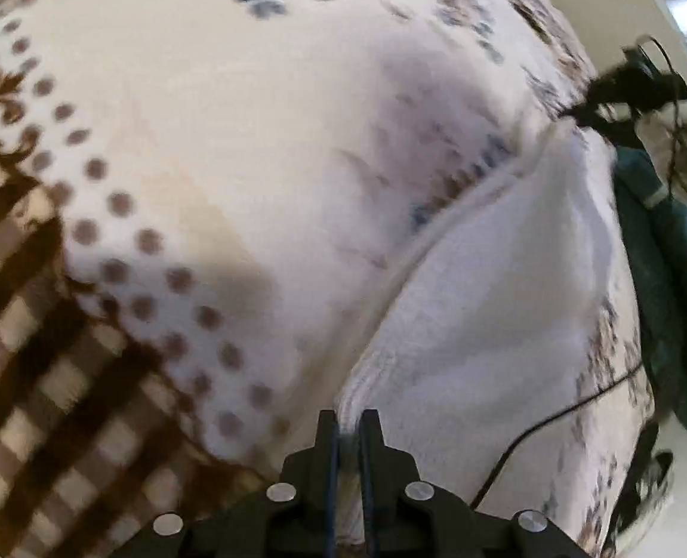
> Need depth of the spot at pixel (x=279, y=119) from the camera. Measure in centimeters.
The spot at pixel (x=279, y=119) has a depth from the camera of 16.6 centimeters.
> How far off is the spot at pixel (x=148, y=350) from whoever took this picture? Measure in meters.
Measured from the camera, the spot at pixel (x=148, y=350) is 0.116 meters away.
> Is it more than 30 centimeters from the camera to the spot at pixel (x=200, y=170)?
nope
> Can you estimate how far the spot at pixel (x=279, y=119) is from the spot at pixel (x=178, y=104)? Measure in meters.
From the spot at pixel (x=178, y=104) to the spot at pixel (x=279, y=119) it is 0.051 meters.
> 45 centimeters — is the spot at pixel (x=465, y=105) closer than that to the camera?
yep
